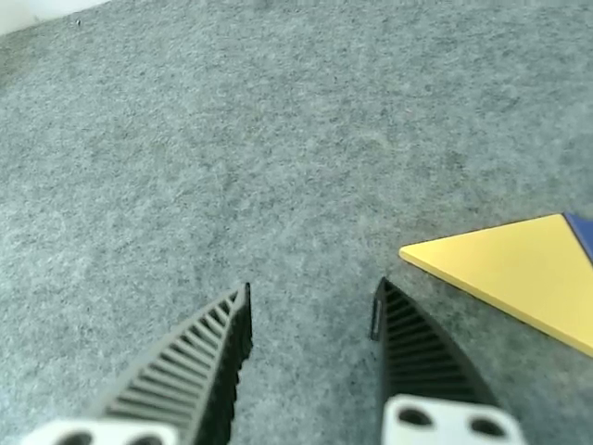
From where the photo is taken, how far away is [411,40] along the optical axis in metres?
0.263

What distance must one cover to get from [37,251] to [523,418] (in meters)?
0.259

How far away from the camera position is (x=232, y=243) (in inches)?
8.58

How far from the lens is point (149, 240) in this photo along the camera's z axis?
232mm

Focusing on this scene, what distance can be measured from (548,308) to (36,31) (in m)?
0.465

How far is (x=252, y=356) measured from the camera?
184mm

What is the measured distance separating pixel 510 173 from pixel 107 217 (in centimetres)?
22.0

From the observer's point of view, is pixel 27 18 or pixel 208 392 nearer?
pixel 208 392

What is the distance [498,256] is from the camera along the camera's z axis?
17.6 cm

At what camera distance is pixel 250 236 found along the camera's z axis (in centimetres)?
21.7

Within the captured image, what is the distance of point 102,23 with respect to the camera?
1.216 ft

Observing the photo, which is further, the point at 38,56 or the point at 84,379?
the point at 38,56

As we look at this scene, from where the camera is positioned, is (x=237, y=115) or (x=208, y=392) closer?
(x=208, y=392)

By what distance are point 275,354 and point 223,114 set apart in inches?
6.30

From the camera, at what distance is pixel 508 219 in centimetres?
18.8

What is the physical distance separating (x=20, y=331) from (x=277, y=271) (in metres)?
0.143

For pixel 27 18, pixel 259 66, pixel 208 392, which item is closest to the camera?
pixel 208 392

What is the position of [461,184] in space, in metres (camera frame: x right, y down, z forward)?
(0.081, -0.019, 0.203)

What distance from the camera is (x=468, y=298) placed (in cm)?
17.4

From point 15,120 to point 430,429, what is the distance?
1.203 feet

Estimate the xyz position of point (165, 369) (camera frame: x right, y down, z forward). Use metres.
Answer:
(-0.028, 0.031, 0.090)

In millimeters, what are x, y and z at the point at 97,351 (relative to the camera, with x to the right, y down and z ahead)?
(-96, 63, 206)

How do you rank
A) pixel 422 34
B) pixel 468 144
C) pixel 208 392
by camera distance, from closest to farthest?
pixel 208 392, pixel 468 144, pixel 422 34
